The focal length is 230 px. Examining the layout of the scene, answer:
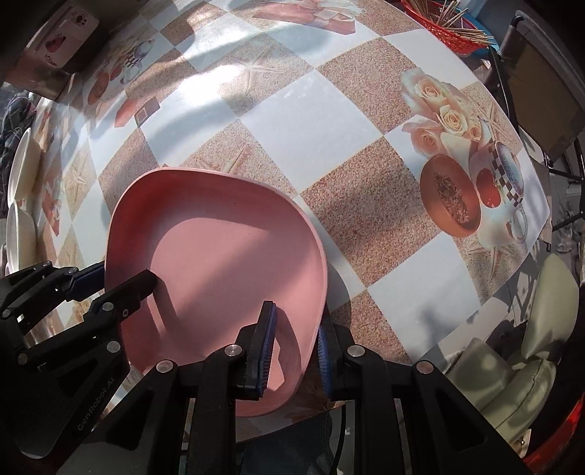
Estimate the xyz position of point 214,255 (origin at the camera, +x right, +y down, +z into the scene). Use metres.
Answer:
(-0.047, 0.004, 0.126)

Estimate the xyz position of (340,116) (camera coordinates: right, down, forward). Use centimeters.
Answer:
(3.0, -8.7, 12.8)

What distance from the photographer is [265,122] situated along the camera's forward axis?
133 millimetres

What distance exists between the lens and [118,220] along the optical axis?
0.11 meters

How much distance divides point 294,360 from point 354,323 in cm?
4.4

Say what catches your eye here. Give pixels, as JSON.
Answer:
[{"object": "folding chair", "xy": [540, 84]}, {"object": "cushioned chair", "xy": [529, 329]}]

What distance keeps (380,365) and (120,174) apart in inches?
9.08

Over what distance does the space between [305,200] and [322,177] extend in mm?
17

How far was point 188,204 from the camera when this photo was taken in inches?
4.80

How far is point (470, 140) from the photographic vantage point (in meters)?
0.12

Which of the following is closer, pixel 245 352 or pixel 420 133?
pixel 245 352

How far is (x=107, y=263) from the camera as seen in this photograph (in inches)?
4.27

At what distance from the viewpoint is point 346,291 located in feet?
0.43

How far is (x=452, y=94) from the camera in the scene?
0.12m

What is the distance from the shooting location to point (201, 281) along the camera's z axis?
0.420 feet

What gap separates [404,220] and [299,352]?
100mm
